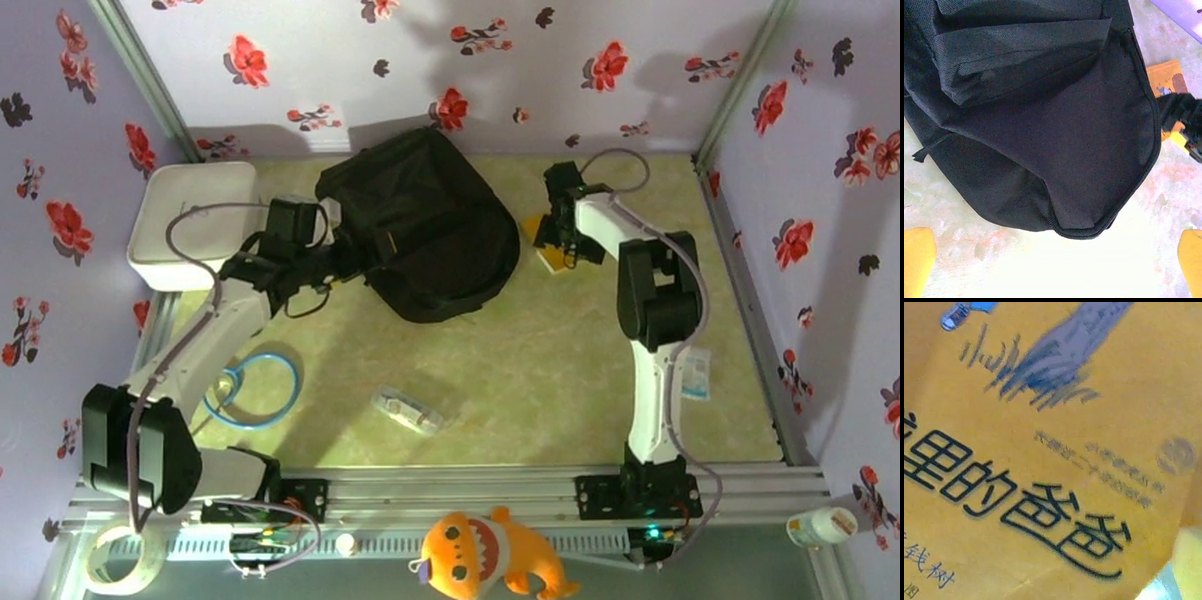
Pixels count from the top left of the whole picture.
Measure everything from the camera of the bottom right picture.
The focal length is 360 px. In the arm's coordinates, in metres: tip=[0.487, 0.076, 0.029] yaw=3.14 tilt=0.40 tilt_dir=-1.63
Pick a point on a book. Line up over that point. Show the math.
Book: at (985, 370)
Going straight down, the gripper lands at: (1012, 543)
Gap right in the picture ≈ -0.006 m
Gap up in the picture ≈ 0.047 m
Picture right, in the arm's axes = (cos(yaw), sin(yaw)) = (cos(3.14), sin(3.14)) = (-1.000, 0.002)
Picture up, in the arm's axes = (-sin(yaw), cos(yaw)) = (-0.002, -1.000)
Move = gap right · picture right + gap up · picture up = -0.006 · (-1.000, 0.002) + 0.047 · (-0.002, -1.000) = (0.006, -0.047) m
New position = tip + move = (0.487, 0.076) + (0.006, -0.047) = (0.493, 0.029) m
Length of the move = √(0.006² + (-0.047)²) = 0.047 m
Lined up before moving (within 0.02 m)? 0.047 ≥ 0.02, so no
